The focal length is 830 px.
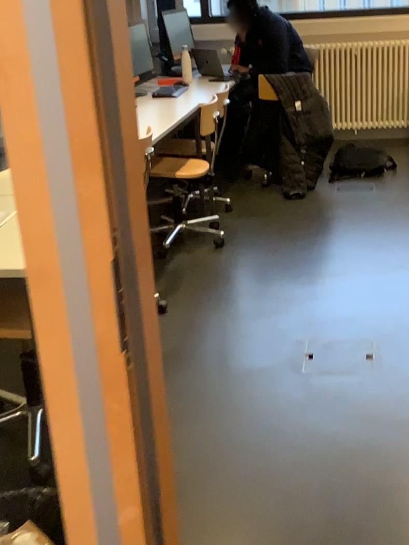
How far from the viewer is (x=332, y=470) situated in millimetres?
2512

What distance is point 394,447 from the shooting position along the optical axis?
260 cm

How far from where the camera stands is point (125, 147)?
1152 mm

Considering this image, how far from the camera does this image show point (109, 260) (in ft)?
3.82

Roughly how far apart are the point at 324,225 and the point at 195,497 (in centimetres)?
267

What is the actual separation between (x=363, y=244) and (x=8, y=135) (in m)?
3.55

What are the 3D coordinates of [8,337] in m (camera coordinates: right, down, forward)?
(-0.55, 0.18, 2.36)

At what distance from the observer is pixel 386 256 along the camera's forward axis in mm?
4274

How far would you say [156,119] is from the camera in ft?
14.5

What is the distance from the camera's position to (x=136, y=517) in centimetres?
130

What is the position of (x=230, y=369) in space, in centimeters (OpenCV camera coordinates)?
(10, 38, 324)

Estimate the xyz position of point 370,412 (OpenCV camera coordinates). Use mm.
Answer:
(572, 481, 2822)

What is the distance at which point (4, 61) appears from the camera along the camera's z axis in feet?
3.59

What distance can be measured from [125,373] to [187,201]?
144 inches

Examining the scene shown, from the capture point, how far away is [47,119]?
105 cm

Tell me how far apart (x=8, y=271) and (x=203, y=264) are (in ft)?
6.46
